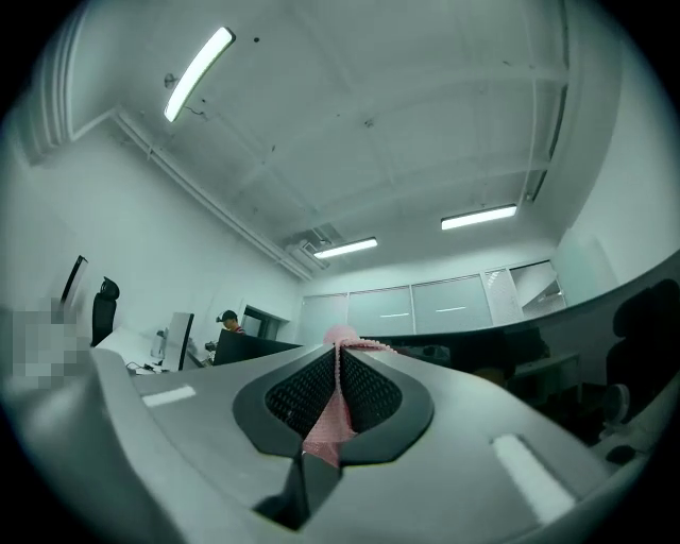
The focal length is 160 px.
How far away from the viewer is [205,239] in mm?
2165

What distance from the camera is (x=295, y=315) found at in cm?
346.7

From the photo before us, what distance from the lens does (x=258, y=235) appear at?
264.4 cm

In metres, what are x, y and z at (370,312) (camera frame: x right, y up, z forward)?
(0.526, -0.827, 2.711)

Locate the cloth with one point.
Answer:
[332,409]

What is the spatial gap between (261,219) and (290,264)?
1150 mm

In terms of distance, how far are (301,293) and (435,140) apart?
12.704 feet

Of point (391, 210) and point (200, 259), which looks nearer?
point (200, 259)

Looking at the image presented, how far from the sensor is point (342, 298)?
3.142 m

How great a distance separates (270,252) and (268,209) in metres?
0.872

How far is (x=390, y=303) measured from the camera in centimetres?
262.1

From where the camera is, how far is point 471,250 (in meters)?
2.310

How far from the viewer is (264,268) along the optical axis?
10.319ft

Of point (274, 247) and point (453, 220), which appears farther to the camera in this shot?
point (274, 247)

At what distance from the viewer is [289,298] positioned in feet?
11.744

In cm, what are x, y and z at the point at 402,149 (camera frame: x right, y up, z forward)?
(87.7, 165.1, 189.1)

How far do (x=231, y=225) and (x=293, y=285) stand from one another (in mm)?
1969

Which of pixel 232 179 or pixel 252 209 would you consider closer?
pixel 232 179
